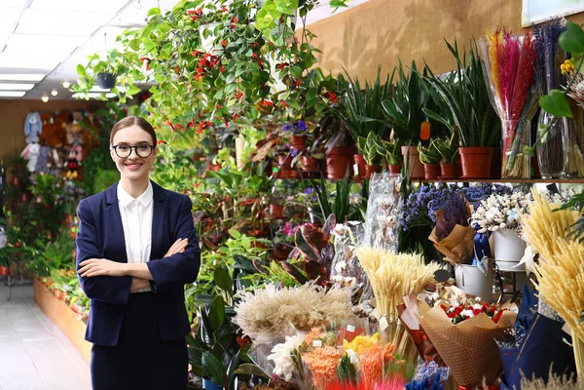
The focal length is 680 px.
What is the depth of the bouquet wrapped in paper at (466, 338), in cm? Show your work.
Opposite edges: (417, 315), (516, 315)
True size ≈ 27.7 cm
Apparent size = 516 - 417 = 99 px
Distance from the camera = focal length × true size / apparent size = 680 × 27.7 / 99 = 190.3 cm
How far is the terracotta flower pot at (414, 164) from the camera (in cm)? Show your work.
Opposite edges: (410, 145), (416, 179)
True size ≈ 15.6 cm
Apparent size = √((416 - 410)² + (179 - 145)²) = 35 px
Distance from the camera = focal length × true size / apparent size = 680 × 15.6 / 35 = 303.1 cm
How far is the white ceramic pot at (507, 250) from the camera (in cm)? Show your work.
Opposite edges: (509, 229), (509, 271)
True size ≈ 15.6 cm
Apparent size = 271 - 229 = 42 px
Distance from the camera = focal length × true size / apparent size = 680 × 15.6 / 42 = 252.6 cm
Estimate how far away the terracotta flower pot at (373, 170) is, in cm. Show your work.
Opposite edges: (365, 171), (381, 171)
True size ≈ 7.8 cm
Apparent size = 381 - 365 = 16 px
Distance from the camera = focal length × true size / apparent size = 680 × 7.8 / 16 = 331.5 cm
